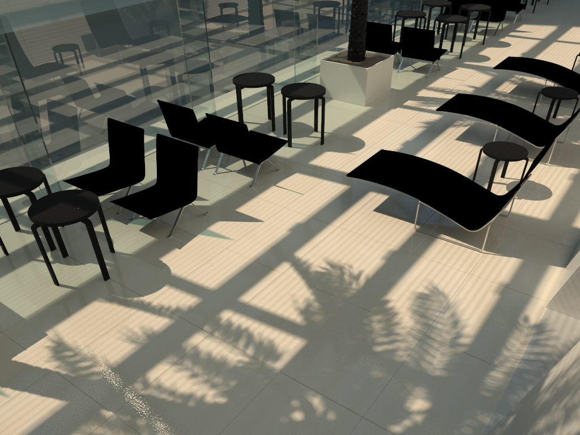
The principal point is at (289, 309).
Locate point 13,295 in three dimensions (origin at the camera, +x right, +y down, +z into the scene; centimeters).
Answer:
(-286, -14, 511)

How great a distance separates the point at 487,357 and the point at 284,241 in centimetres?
261

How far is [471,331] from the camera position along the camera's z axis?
15.1ft

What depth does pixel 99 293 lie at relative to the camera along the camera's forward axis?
5.12 meters

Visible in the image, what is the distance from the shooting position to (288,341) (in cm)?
455

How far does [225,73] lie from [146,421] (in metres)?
6.51

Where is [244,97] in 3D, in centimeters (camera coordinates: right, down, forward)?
(-81, -381, 889)

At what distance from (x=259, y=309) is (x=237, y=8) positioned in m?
5.75

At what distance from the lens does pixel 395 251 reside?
5599 mm

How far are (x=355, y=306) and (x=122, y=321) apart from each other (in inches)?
90.3

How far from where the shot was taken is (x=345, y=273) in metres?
5.31

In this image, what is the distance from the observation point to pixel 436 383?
4146mm

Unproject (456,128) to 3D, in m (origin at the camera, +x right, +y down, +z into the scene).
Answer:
(2.78, -3.02, 8.22)

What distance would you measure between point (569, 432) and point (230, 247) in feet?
14.3

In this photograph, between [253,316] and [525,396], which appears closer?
[525,396]

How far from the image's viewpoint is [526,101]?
29.9 feet

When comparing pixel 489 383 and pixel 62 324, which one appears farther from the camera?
pixel 62 324

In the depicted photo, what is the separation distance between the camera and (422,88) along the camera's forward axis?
974 centimetres

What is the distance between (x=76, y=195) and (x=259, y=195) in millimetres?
2380

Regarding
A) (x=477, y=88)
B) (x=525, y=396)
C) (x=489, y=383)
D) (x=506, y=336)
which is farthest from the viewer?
(x=477, y=88)

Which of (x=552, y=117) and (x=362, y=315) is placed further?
(x=552, y=117)

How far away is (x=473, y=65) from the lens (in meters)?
10.8

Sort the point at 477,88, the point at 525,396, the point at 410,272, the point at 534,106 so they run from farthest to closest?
the point at 477,88 > the point at 534,106 > the point at 410,272 > the point at 525,396
